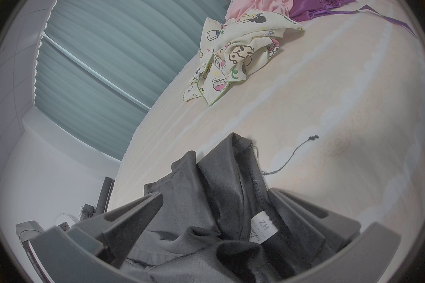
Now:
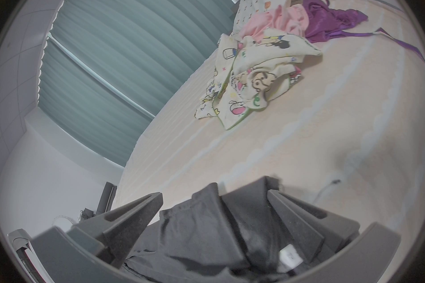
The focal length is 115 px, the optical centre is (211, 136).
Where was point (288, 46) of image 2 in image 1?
[265, 20]
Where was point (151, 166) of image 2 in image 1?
[144, 152]
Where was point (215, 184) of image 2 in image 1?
[193, 152]
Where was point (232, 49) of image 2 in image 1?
[215, 31]
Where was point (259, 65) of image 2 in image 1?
[235, 39]
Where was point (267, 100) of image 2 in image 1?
[247, 74]
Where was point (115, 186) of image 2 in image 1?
[114, 180]
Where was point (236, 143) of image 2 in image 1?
[216, 115]
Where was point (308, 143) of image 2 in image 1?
[282, 103]
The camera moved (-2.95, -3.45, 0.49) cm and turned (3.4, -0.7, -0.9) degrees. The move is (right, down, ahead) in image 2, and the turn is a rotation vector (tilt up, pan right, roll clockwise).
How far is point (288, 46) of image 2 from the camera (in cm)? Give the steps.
Match in image 1: (265, 20)
Lens distortion: too large to triangulate
Estimated depth ≈ 12.7 cm
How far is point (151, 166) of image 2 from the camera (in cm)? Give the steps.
Match in image 1: (144, 152)
Lens distortion: too large to triangulate
Estimated depth ≈ 41.7 cm
